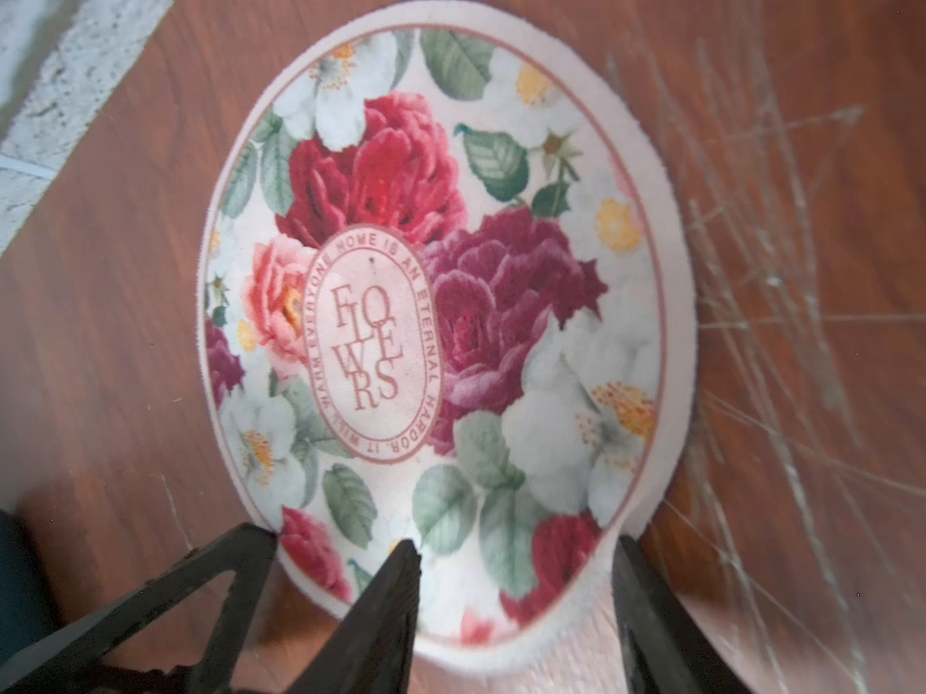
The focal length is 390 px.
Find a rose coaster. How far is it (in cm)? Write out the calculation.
Location: (445, 295)
Edges: (321, 605), (568, 49)
Apparent size = √((568 - 321)² + (605 - 49)²) = 608 px
Physical size ≈ 18.1 cm
Depth = focal length · physical size / apparent size = 390 · 18.1 / 608 = 11.6 cm
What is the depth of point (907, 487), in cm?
7.4
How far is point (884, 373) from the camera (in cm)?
7.4
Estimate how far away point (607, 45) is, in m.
0.088
